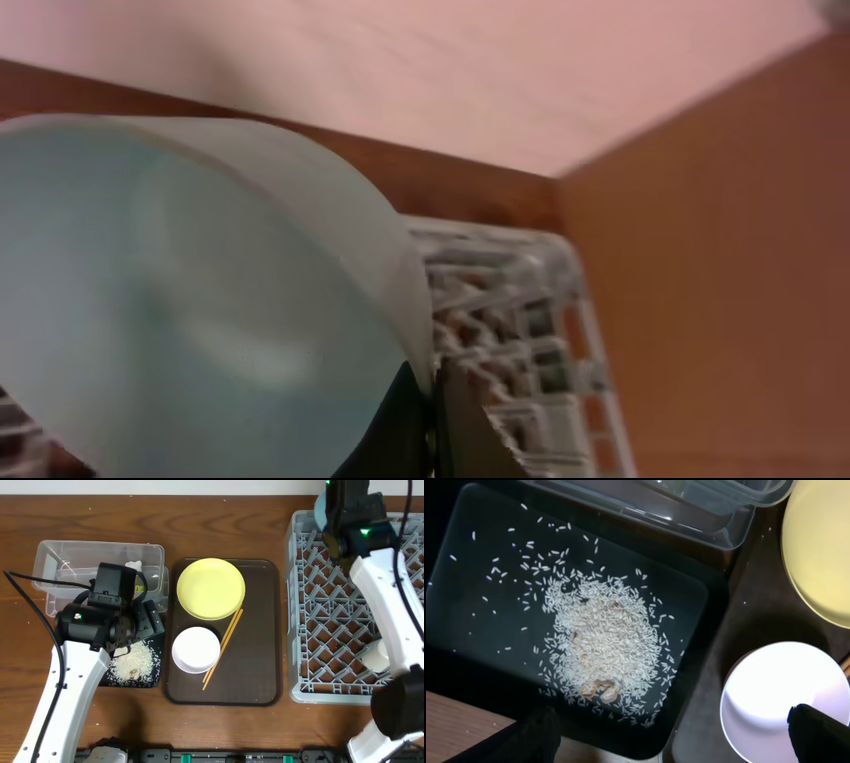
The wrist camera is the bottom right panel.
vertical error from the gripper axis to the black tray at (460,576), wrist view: 0.7 centimetres up.
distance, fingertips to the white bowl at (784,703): 22.9 centimetres.
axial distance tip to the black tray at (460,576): 16.9 centimetres.
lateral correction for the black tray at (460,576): 19.9 centimetres to the left.
